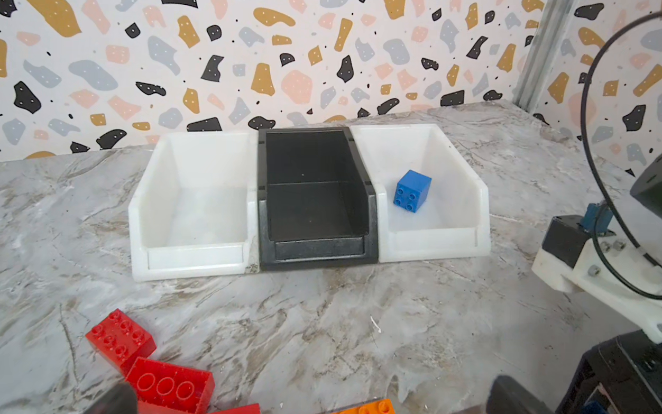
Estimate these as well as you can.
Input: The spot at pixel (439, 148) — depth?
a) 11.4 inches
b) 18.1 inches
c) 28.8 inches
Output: b
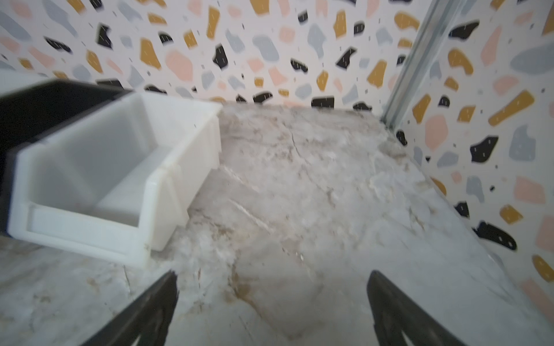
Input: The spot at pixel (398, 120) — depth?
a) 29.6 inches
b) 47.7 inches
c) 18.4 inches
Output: c
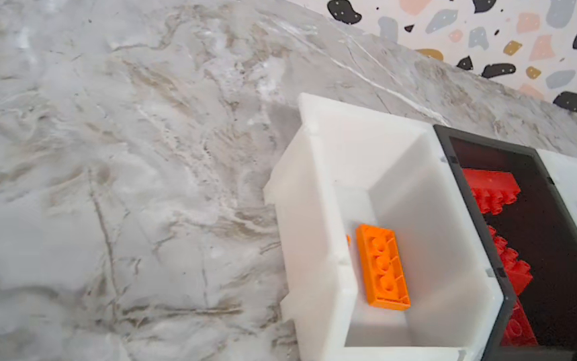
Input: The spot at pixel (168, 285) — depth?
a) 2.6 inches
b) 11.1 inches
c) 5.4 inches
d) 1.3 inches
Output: b
